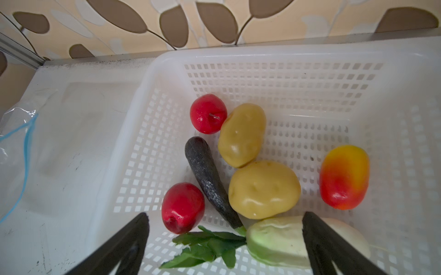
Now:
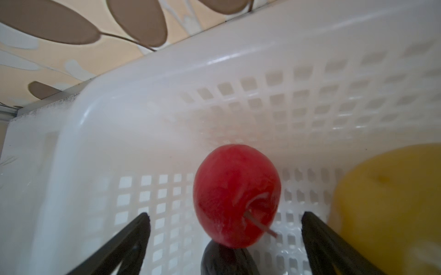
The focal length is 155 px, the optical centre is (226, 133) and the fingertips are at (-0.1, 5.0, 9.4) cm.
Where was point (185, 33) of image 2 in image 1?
[197, 45]
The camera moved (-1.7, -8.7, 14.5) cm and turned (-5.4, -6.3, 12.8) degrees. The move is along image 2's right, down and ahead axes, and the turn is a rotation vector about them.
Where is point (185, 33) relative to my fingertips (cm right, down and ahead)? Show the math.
Match in image 1: (197, 45)
Lens distortion: small
With the camera's turn undone = (197, 45) rotated by (5.4, 6.3, -12.8) degrees = (192, 34)
Parallax in x = 192 - 185 = 7 px, too small to triangulate
Estimated depth: about 22.9 cm
Right of the camera: about -6.1 cm
Down from the camera: about -13.9 cm
Offset = (right, down, depth) - fingertips = (-6.1, -13.9, 22.9) - (-0.1, 5.0, 9.4) = (-6.0, -18.9, 13.5) cm
Between the fingers? no
